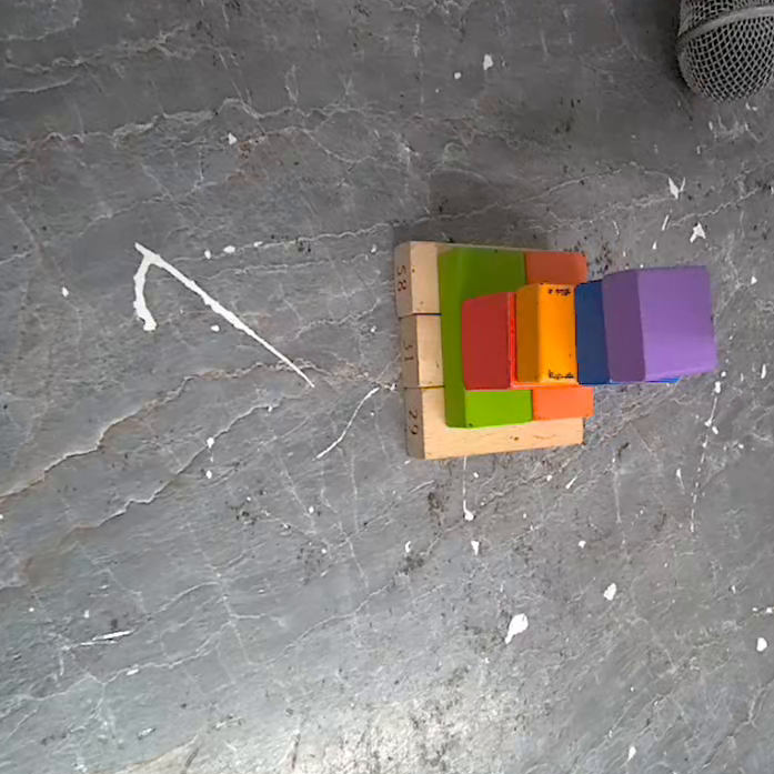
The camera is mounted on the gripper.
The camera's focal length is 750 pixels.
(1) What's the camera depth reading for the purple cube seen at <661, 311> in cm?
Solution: 21.3 centimetres
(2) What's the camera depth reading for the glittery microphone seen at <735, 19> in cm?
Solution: 32.2 centimetres
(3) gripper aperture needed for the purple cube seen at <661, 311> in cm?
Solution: 3.3 centimetres
